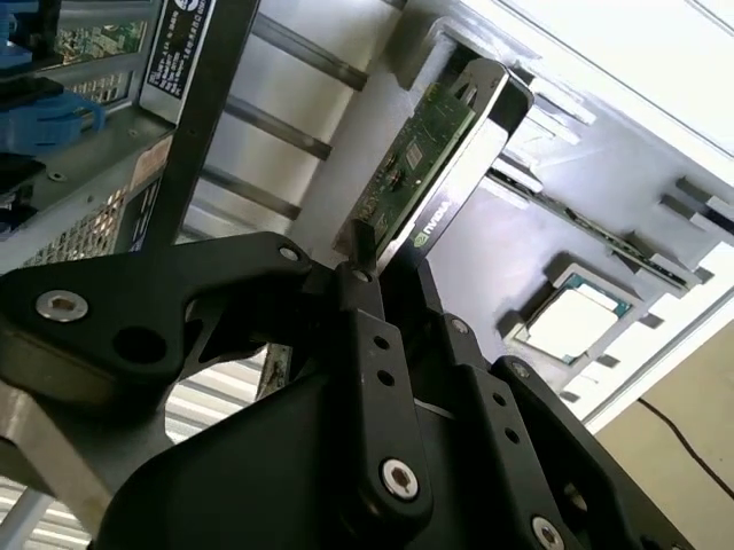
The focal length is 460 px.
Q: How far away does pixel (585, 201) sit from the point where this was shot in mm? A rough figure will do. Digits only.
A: 243
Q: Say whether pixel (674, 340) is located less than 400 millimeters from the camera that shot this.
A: yes
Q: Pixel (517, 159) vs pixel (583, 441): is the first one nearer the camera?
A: no
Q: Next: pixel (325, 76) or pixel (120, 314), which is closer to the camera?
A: pixel (120, 314)
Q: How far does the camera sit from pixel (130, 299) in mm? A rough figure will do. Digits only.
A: 73
